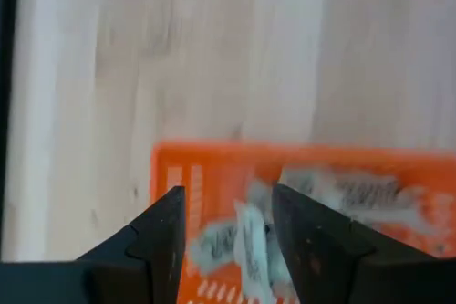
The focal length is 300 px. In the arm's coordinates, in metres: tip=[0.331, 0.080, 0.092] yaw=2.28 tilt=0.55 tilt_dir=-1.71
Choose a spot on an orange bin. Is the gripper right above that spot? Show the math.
Orange bin: pixel (213, 168)
Where the gripper would land: (268, 178)
Gap right in the image ≈ -0.039 m
Gap up in the image ≈ 0.006 m
Image right, in the arm's axes = (cos(yaw), sin(yaw)) = (cos(2.28), sin(2.28)) = (-0.651, 0.759)
Image up, in the arm's axes = (-sin(yaw), cos(yaw)) = (-0.759, -0.651)
Move = gap right * image right + gap up * image up = -0.039 * (-0.651, 0.759) + 0.006 * (-0.759, -0.651) = (0.021, -0.034) m
Goal = tip + move = (0.331, 0.080) + (0.021, -0.034) = (0.352, 0.046) m
Length of the move = sqrt(0.021^2 + (-0.034)^2) = 0.040 m
Lined up (within 0.02 m)? 0.040 >= 0.02, so no
